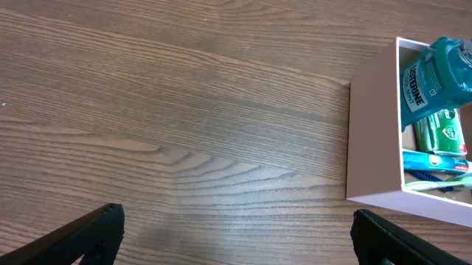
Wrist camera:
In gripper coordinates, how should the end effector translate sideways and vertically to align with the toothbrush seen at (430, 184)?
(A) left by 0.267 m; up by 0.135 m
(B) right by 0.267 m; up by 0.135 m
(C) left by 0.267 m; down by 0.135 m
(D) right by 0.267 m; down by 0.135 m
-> D
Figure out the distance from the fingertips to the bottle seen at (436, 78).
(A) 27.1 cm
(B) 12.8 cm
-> A
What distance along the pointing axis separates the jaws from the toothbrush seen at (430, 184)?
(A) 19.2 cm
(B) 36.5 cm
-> A
